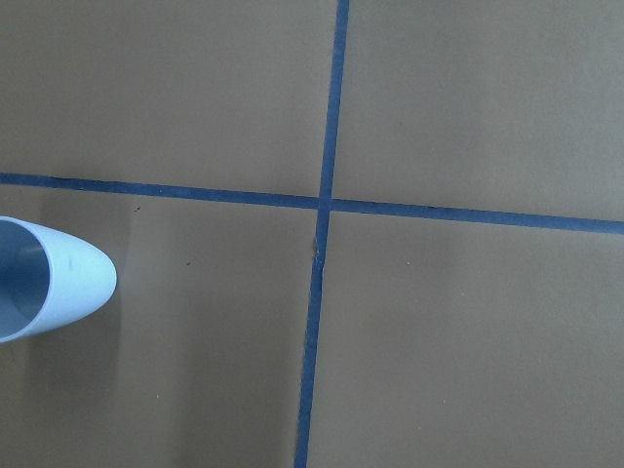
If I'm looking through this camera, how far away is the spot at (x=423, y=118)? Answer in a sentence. The distance from the camera to the spot at (x=423, y=118) is 376 millimetres.
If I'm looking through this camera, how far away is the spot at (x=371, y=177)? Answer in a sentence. The distance from the camera to the spot at (x=371, y=177) is 375 millimetres.
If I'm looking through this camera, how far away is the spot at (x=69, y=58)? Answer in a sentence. The distance from the camera to the spot at (x=69, y=58) is 400 millimetres.
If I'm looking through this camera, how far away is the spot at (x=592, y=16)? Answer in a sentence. The distance from the camera to the spot at (x=592, y=16) is 374 millimetres.
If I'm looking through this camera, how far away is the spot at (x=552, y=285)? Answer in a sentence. The distance from the camera to the spot at (x=552, y=285) is 359 millimetres.
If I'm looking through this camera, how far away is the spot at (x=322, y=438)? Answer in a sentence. The distance from the camera to the spot at (x=322, y=438) is 361 millimetres.
